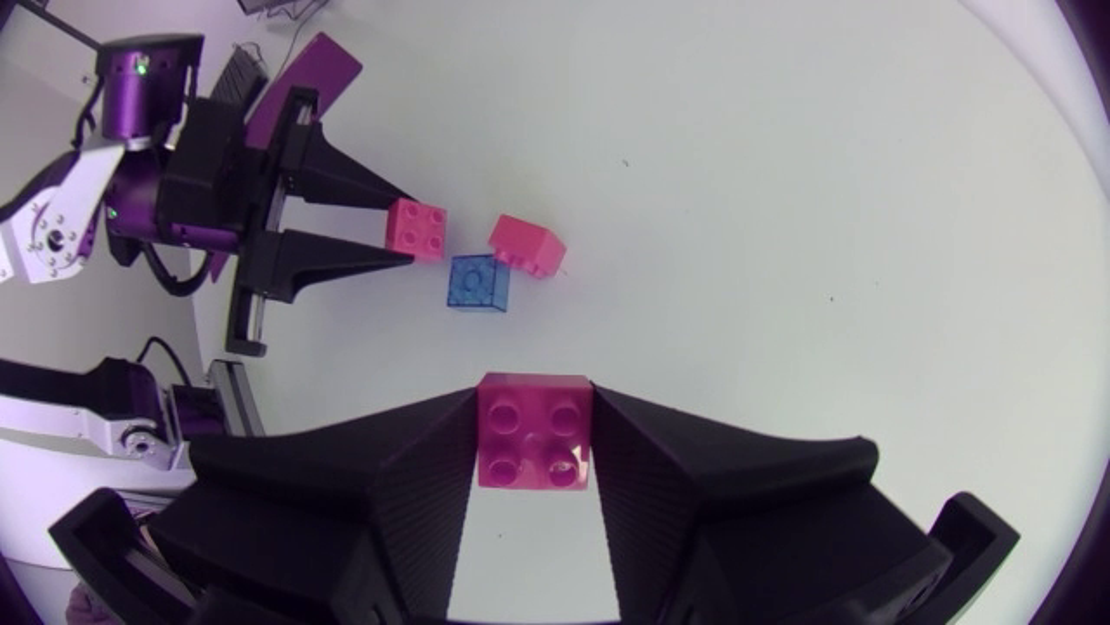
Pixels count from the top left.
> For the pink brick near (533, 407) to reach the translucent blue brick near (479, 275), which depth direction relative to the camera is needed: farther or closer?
farther
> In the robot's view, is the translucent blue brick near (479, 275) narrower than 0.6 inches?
No.
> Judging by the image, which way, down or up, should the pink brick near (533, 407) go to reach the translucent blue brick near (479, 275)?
up
